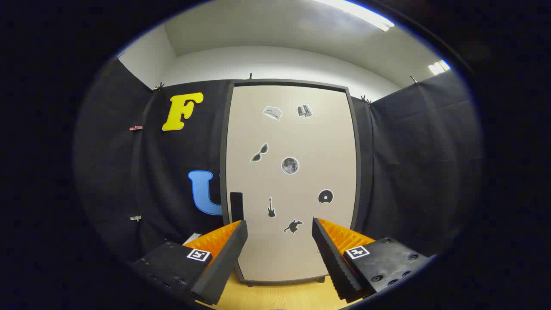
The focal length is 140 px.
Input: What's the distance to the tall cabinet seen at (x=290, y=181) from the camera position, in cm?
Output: 33.8
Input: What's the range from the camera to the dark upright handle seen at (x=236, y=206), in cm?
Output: 32.4
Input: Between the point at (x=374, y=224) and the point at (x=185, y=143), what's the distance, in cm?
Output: 155.1
